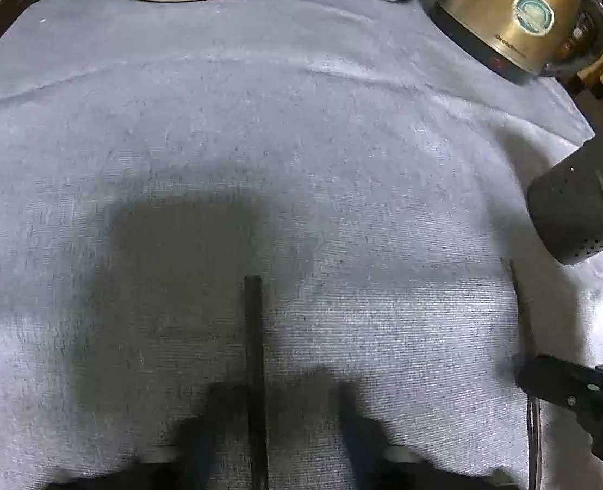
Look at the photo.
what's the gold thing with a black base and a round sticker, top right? an electric kettle
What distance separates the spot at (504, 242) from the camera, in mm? The spot at (504, 242) sits about 190 mm away.
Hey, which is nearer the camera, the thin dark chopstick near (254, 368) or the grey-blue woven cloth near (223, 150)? The nearer one is the thin dark chopstick.
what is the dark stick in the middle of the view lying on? It's lying on the grey cloth.
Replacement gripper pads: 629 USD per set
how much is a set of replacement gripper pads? 629 USD
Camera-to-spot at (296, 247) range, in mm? About 152 mm from the camera.
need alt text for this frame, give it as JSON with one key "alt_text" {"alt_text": "Wrist camera view of a table covered in grey cloth, with thin dark sticks, a perforated grey container and a gold kettle"}
